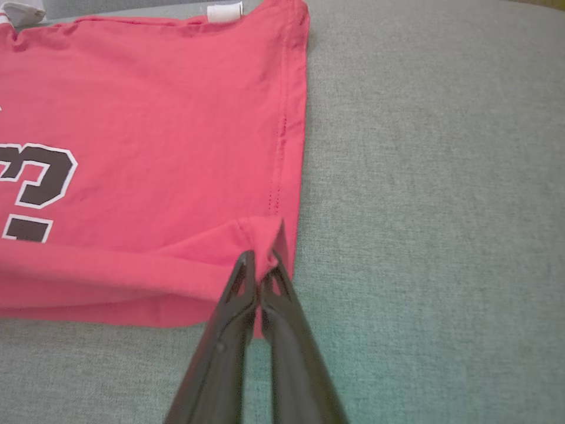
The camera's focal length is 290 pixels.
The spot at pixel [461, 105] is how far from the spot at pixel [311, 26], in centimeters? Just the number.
12.8
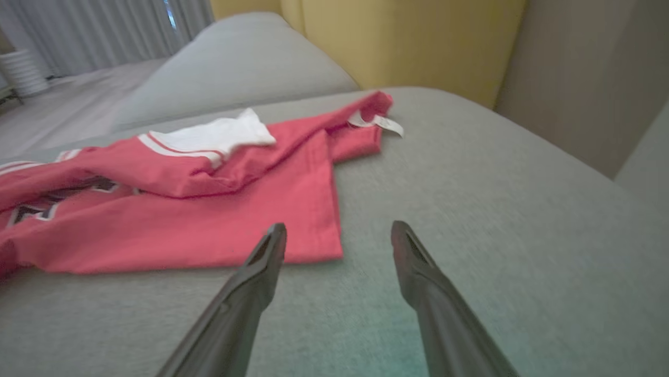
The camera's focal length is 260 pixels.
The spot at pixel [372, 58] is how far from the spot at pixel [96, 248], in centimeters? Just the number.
57.7
